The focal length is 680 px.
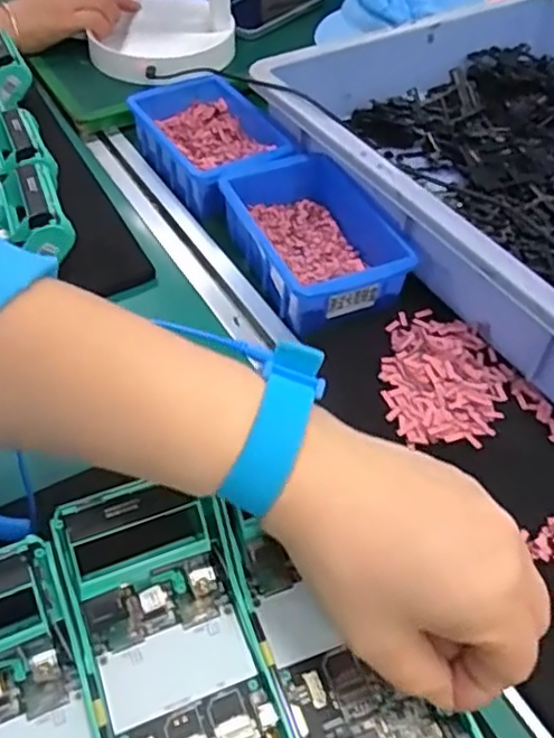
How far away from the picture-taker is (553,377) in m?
0.432

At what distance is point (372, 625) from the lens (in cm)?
27.0

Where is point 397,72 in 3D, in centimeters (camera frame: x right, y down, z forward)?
(11.6, -28.6, 63.4)

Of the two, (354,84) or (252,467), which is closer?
(252,467)

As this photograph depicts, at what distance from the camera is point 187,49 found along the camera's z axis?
0.655 meters

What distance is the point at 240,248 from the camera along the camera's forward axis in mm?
530

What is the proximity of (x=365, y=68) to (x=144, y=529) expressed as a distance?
48.0cm

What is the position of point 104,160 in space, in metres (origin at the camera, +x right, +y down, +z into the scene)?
(-0.159, -0.192, 0.593)

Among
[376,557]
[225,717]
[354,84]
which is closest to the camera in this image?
[376,557]

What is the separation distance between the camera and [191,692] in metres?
0.325

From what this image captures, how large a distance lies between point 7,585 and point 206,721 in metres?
0.106

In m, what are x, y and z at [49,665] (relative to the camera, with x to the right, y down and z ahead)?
(-0.100, 0.127, 0.306)

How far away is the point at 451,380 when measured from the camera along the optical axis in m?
0.450

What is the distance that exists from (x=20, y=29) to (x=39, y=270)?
0.547 metres

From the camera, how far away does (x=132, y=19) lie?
2.337 ft

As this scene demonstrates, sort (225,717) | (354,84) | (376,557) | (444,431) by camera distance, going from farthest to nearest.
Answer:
(354,84), (444,431), (225,717), (376,557)

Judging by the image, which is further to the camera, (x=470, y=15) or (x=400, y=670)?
(x=470, y=15)

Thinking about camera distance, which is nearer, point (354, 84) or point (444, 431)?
point (444, 431)

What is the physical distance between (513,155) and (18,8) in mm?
523

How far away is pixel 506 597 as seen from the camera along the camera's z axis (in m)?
0.262

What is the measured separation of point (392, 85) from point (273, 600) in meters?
0.495

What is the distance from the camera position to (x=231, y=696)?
326mm

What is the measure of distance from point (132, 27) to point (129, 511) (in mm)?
602
